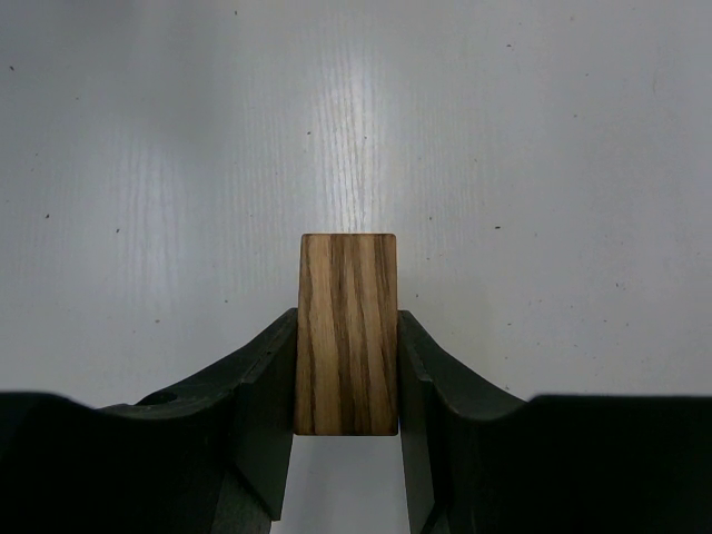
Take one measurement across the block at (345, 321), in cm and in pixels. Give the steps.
True size: about 5.9 cm
Edge pixels: (345, 234), (345, 434)
Size in pixels = 434 - 234 = 200 px
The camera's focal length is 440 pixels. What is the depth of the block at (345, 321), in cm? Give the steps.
Distance from the camera = focal length * true size / size in pixels = 440 * 5.9 / 200 = 13.0 cm
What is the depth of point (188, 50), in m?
0.24
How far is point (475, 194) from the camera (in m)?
0.23
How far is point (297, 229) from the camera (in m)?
0.23
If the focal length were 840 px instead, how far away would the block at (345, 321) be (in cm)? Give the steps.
Distance from the camera = focal length * true size / size in pixels = 840 * 5.9 / 200 = 24.8 cm
